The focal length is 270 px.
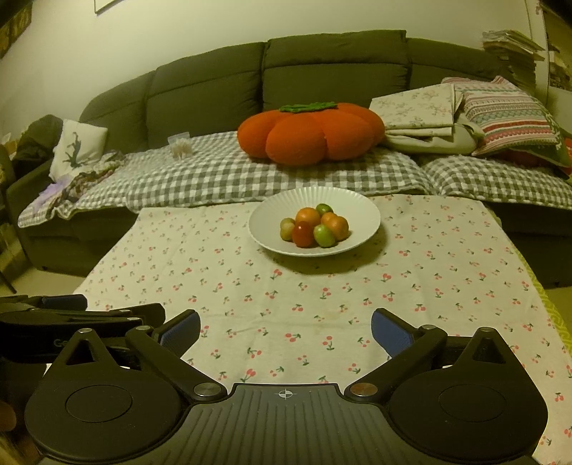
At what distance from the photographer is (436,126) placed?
0.562m

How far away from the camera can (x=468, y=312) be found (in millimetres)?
270

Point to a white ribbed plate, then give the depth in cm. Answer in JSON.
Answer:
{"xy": [365, 215], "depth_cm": 42.7}

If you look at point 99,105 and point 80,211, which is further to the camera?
point 99,105

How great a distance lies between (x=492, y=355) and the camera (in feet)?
0.207

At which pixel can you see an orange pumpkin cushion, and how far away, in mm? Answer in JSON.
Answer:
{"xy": [311, 134], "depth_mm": 511}

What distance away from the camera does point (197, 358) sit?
277mm

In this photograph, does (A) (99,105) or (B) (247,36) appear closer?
(B) (247,36)

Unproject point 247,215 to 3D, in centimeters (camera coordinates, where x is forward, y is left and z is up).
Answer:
(53.4, 8.0, 6.4)

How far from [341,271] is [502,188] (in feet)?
1.554

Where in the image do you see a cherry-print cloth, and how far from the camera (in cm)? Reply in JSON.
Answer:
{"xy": [429, 272], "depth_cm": 34.0}

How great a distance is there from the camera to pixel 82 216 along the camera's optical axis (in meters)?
0.693

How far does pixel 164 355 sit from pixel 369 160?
0.602 meters

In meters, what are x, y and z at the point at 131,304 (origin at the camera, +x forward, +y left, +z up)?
(0.362, 0.245, -0.089)

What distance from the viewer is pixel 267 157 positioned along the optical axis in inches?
23.36

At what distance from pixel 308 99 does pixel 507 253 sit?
2.858 ft

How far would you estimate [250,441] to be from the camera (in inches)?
1.62

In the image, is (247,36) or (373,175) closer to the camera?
(373,175)

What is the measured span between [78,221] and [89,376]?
37.16 inches

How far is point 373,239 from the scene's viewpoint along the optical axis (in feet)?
1.389
